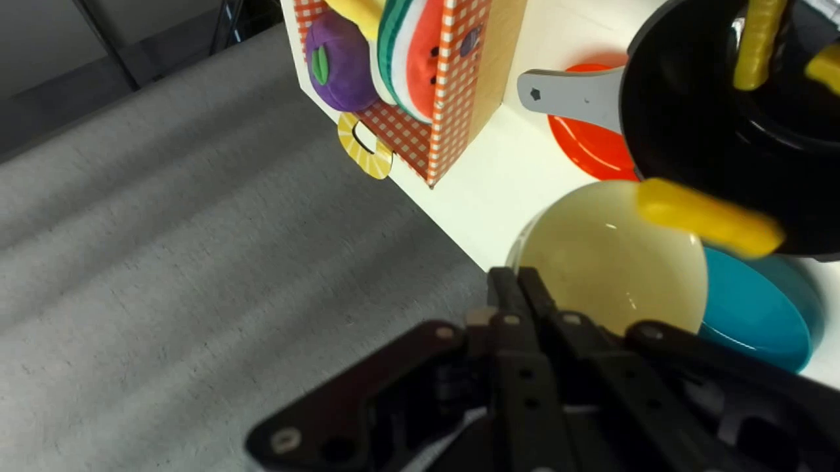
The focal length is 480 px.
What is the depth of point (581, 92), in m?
0.247
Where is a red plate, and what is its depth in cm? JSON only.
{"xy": [594, 147], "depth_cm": 35.9}
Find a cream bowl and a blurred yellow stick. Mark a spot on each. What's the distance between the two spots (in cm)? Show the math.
Cream bowl: at (610, 262), depth ≈ 18.7 cm
Blurred yellow stick: at (712, 219), depth ≈ 18.1 cm
Gap across the image ≈ 3.9 cm
Depth gap = 18.7 - 18.1 = 0.6 cm
Total distance = sqrt(gap across the image^2 + depth gap^2) = sqrt(3.9^2 + 0.6^2) = 3.9 cm
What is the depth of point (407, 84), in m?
0.317
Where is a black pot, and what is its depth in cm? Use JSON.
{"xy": [688, 144], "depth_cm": 24.2}
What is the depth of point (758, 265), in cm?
28.1
